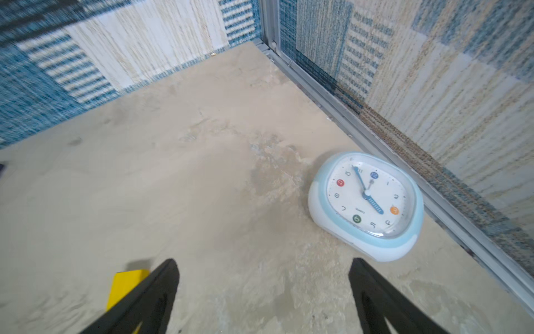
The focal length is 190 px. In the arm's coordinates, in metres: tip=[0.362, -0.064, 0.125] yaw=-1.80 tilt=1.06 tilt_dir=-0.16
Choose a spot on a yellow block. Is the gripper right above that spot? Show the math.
Yellow block: at (126, 280)
Going straight down, the gripper lands at: (278, 287)
Gap right in the image ≈ -0.161 m
Gap up in the image ≈ 0.005 m
Image right, in the arm's axes = (cos(yaw), sin(yaw)) = (cos(-1.80), sin(-1.80)) = (-0.227, -0.974)
Image up, in the arm's axes = (-sin(yaw), cos(yaw)) = (0.974, -0.227)
Move = gap right × image right + gap up × image up = -0.161 × (-0.227, -0.974) + 0.005 × (0.974, -0.227) = (0.041, 0.156) m
Target = tip + move = (0.362, -0.064) + (0.041, 0.156) = (0.403, 0.092) m
Distance to move = √(0.041² + 0.156²) = 0.161 m
Lined up (within 0.02 m)? 0.161 ≥ 0.02, so no
